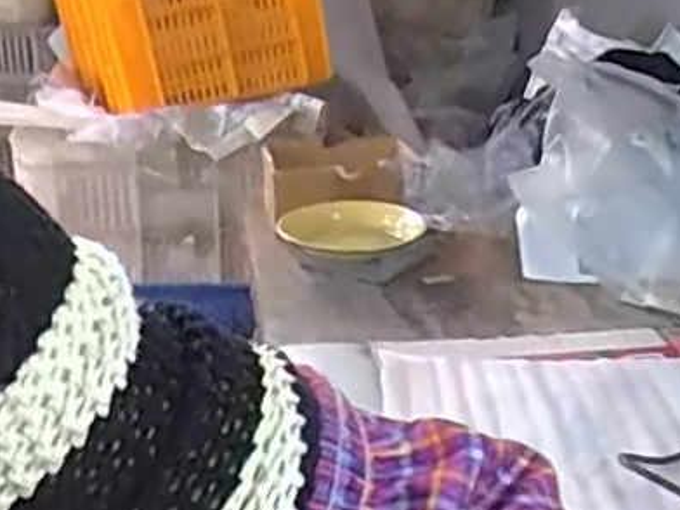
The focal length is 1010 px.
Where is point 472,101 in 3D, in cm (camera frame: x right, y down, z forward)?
(23.7, -27.3, 179.9)

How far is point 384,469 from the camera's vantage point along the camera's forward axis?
28.9cm

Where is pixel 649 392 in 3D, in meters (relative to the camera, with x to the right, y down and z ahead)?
(0.220, 0.098, 0.708)

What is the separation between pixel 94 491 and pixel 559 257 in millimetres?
720

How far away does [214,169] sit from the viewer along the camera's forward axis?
1.432m

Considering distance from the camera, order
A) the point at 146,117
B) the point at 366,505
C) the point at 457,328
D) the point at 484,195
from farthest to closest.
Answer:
1. the point at 146,117
2. the point at 484,195
3. the point at 457,328
4. the point at 366,505

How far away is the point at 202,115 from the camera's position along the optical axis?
1430 millimetres

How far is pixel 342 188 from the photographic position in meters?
1.084

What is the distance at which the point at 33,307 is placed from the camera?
0.238 m

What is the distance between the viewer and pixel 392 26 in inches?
81.34

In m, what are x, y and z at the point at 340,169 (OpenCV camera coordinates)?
(0.001, -0.092, 1.087)

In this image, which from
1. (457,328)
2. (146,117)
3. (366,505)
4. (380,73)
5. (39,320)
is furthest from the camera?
(380,73)

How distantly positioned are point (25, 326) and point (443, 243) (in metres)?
0.763

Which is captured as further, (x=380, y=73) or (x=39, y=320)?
(x=380, y=73)

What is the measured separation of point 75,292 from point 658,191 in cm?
72.3

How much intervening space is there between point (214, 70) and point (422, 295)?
762 mm

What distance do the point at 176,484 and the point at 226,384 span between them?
2.9 cm

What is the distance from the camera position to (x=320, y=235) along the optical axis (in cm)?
91.1

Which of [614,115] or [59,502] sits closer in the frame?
[59,502]

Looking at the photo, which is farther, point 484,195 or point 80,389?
point 484,195

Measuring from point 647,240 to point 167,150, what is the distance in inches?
30.75

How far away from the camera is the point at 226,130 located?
142.2 centimetres

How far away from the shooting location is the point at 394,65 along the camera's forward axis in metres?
2.059
